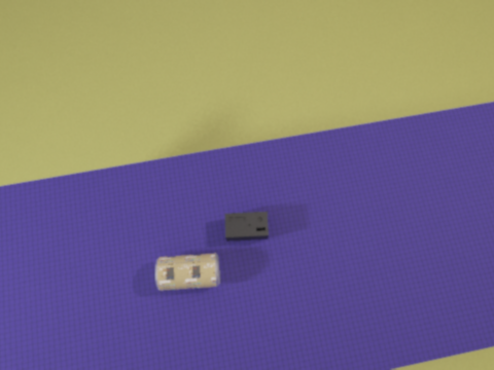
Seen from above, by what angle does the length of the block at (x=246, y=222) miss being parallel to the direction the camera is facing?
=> 88°.
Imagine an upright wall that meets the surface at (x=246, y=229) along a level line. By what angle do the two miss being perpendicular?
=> 1°.
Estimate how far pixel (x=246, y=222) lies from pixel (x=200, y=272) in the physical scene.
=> 5.4 in.
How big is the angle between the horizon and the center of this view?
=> 74°.
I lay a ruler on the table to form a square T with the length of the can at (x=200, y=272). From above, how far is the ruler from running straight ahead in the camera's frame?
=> 3°.
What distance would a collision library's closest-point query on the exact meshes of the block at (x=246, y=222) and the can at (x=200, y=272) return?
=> 1.4 in.
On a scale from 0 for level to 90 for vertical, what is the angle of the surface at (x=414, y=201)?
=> 0°.
